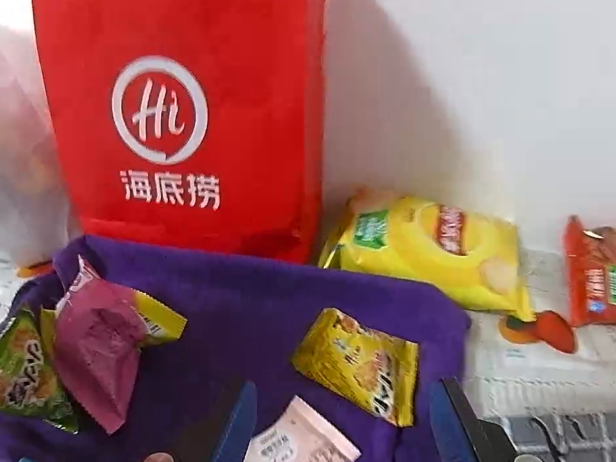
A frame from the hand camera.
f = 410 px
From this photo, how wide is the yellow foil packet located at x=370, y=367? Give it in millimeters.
48
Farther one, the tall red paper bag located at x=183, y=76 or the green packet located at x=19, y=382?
tall red paper bag
